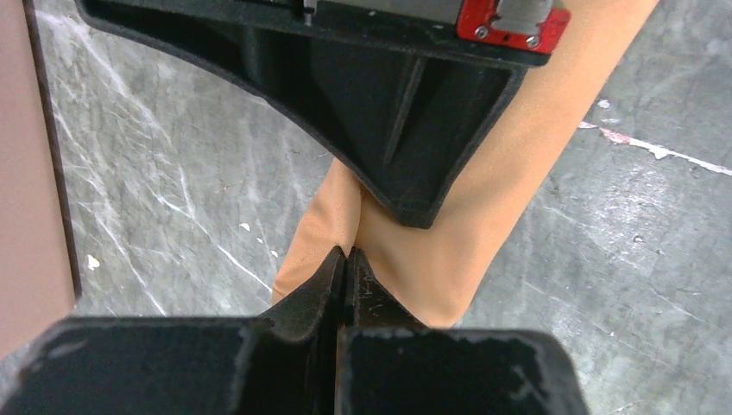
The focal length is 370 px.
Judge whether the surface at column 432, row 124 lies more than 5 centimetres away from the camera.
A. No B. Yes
B
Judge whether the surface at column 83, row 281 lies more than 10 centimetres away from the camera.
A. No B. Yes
B
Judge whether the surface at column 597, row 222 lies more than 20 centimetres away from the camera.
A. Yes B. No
B
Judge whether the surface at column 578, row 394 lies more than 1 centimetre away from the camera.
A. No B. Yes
B
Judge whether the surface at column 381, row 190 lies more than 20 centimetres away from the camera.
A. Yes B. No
B
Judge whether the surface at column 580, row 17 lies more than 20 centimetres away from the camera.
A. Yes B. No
B
